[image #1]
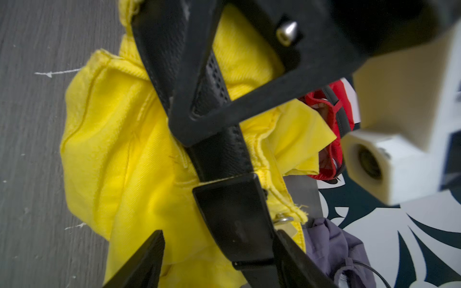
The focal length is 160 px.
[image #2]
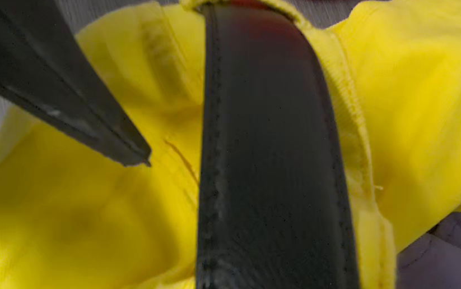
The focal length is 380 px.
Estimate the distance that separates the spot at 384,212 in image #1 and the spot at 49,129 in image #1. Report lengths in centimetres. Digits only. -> 69.8
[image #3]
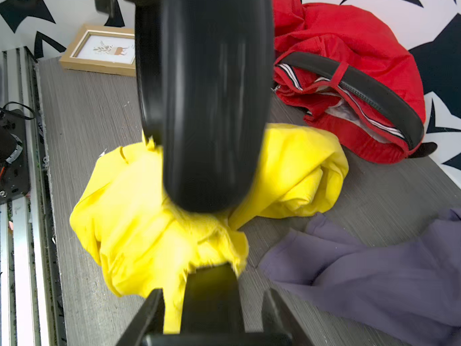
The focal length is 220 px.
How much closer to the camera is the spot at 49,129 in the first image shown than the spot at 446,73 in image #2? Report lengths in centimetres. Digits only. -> 4.5
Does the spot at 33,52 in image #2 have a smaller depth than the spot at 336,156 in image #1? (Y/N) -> Y.
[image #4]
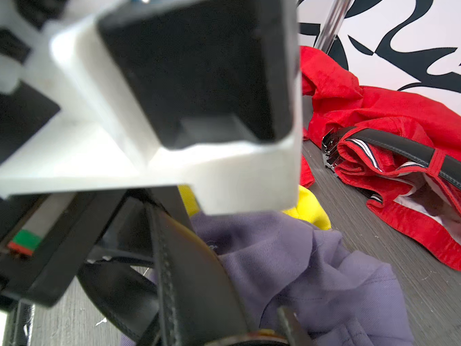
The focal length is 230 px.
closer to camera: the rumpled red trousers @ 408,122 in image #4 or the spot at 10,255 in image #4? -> spot at 10,255 in image #4
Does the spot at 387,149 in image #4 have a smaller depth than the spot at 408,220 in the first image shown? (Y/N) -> Y.
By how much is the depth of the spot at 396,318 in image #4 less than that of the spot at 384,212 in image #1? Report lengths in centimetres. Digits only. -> 22.5
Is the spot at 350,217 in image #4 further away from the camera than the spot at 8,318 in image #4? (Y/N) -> Y.
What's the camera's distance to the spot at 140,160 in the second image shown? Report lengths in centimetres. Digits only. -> 12.0
